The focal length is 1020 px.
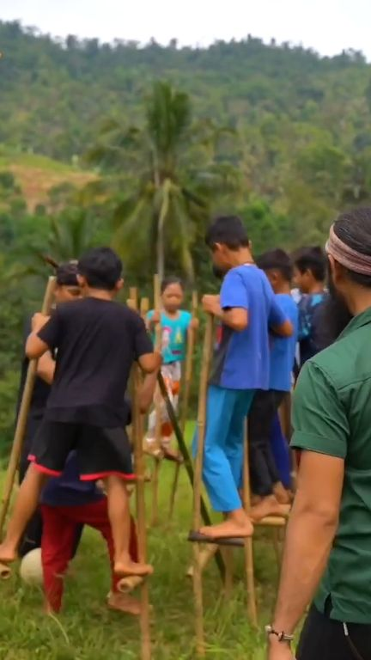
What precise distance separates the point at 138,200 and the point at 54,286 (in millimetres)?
25149

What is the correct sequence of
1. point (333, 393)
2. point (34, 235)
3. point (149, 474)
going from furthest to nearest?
point (34, 235) > point (149, 474) > point (333, 393)

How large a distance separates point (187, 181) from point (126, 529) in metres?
26.8

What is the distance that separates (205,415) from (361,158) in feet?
136

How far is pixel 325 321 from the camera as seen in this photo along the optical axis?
239 centimetres

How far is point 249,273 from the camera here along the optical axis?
463cm

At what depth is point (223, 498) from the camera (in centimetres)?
464

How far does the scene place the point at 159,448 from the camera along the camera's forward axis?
6348mm

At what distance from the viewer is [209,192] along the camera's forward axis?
99.2 feet

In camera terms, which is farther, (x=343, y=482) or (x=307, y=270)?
(x=307, y=270)

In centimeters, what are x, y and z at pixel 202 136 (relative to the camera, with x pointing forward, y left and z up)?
(3070, -51, 585)

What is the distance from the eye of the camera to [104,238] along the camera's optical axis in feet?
108

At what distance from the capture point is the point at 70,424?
4312 millimetres

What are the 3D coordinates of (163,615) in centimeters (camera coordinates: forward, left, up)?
(502, 11, -141)

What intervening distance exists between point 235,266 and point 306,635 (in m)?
2.65

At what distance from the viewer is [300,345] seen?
19.9 feet

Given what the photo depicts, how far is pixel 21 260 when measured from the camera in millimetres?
28859

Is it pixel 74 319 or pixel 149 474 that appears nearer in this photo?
pixel 74 319

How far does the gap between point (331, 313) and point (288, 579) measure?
2.03ft

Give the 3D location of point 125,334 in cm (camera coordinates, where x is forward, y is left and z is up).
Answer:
(429, 25, -2)

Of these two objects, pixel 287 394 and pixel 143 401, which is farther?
pixel 287 394

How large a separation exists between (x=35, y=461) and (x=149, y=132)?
26.9 meters

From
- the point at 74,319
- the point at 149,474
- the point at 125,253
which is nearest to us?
the point at 74,319
